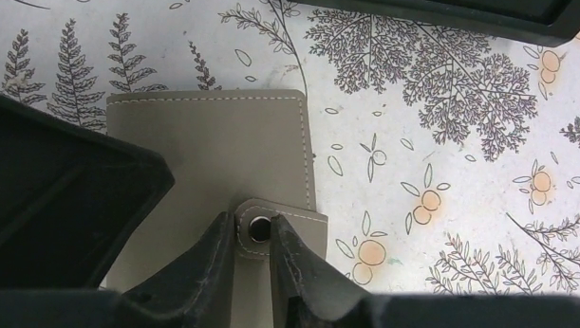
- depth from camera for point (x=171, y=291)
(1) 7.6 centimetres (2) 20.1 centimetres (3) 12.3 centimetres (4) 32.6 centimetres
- 1
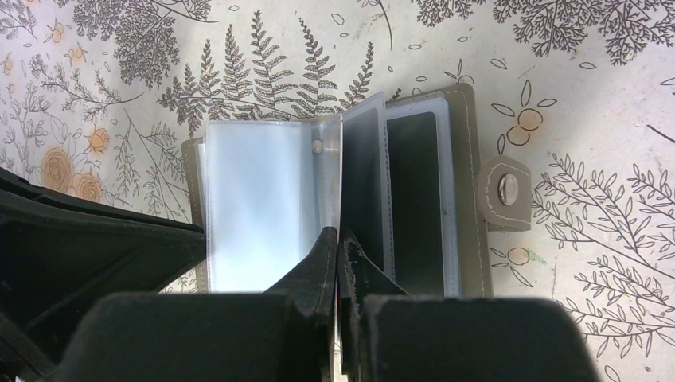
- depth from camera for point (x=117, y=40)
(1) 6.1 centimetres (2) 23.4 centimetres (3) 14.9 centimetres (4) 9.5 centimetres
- 2
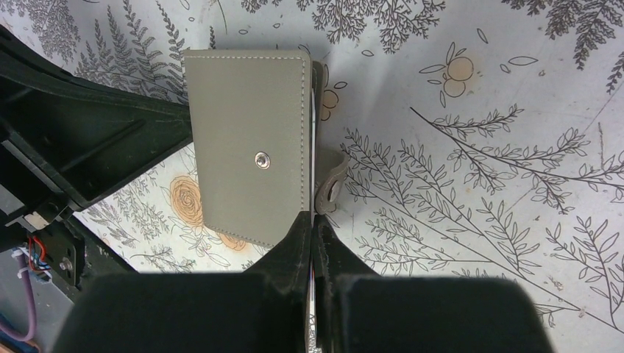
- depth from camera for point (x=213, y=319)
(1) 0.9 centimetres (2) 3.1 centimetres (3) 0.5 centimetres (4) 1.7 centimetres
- 2
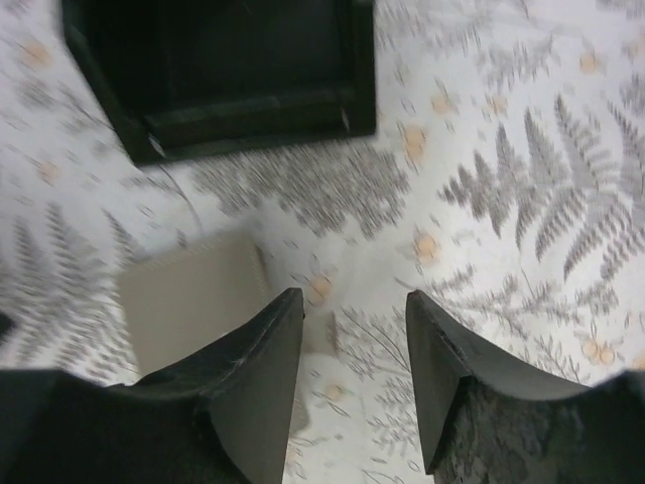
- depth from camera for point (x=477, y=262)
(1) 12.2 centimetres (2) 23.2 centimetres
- 2
